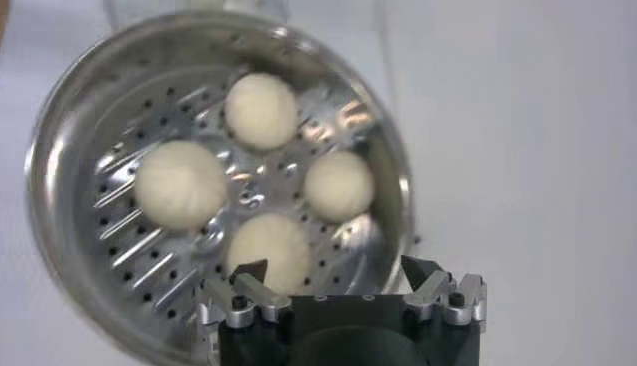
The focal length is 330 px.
Between the spot at pixel 113,111 and the spot at pixel 82,29, which is nearer the lens?
Answer: The spot at pixel 113,111.
is the camera less than 40 cm away from the spot at pixel 443,27
Answer: No.
how far away is the spot at pixel 406,247 from the camera in this shot
Answer: 29.1 cm.
